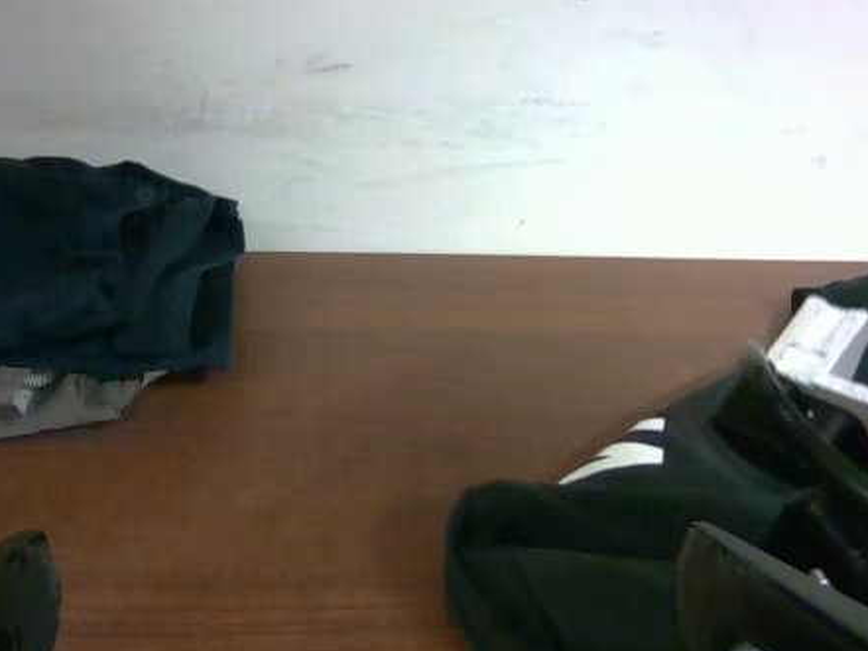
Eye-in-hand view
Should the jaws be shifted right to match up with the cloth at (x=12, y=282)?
no
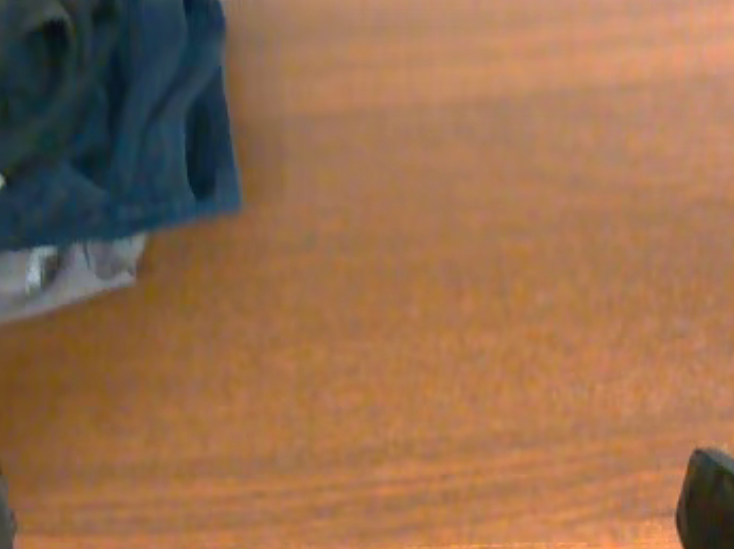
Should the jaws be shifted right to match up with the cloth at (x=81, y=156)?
no
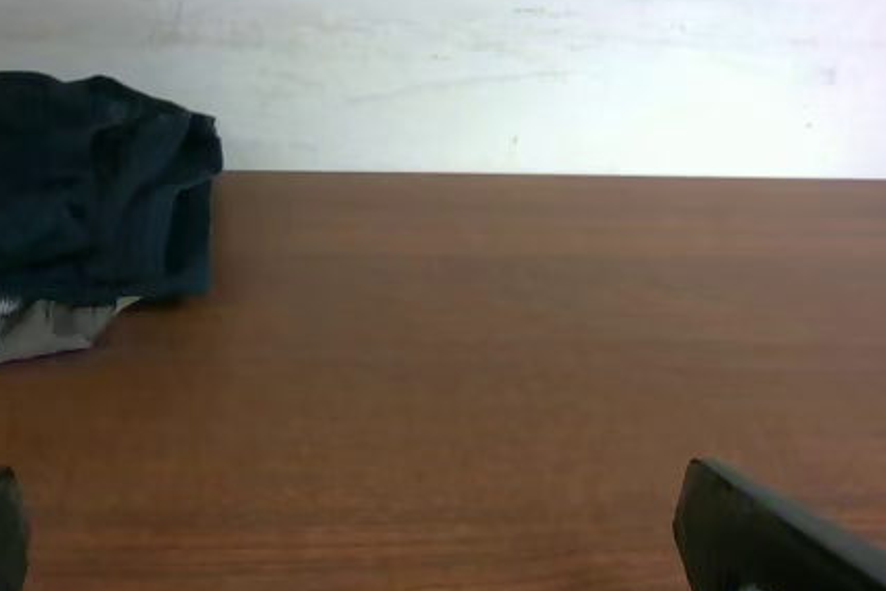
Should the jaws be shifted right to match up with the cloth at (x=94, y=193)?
no
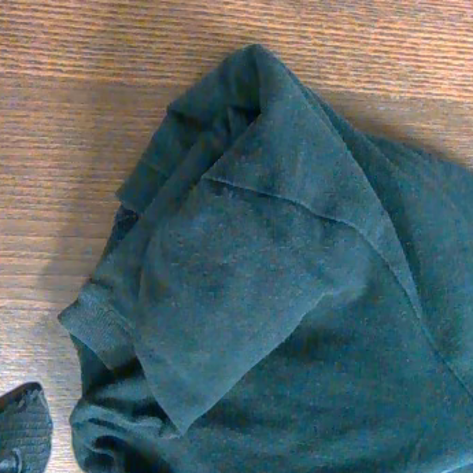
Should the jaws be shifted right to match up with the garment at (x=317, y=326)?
yes
